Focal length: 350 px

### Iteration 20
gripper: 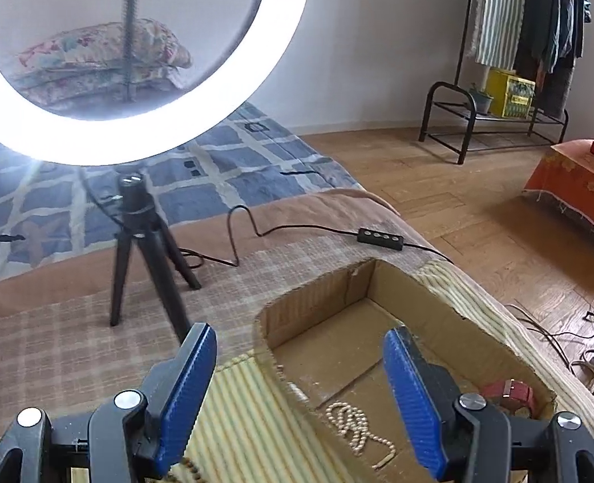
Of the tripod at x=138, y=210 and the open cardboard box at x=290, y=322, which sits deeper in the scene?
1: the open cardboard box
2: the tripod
1
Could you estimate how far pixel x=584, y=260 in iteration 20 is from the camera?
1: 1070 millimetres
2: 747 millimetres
1

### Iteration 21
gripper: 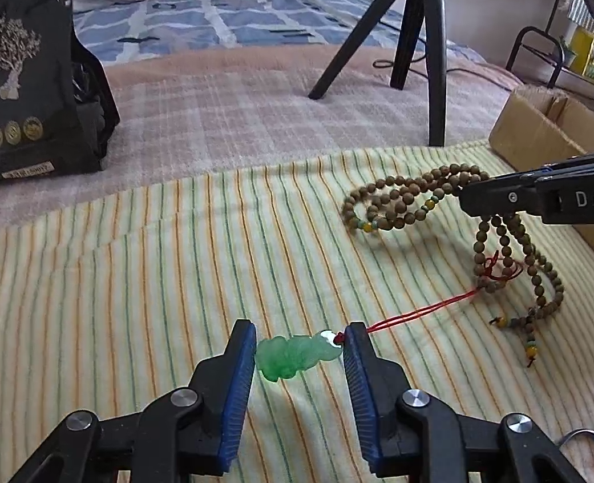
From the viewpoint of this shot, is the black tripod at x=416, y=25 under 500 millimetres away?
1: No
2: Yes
2
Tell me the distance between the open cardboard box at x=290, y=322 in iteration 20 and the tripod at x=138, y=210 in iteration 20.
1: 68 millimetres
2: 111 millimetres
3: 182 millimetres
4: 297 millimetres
3
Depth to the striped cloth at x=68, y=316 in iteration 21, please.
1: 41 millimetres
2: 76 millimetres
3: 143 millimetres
3
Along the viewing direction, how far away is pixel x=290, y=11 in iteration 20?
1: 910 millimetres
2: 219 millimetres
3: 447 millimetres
2
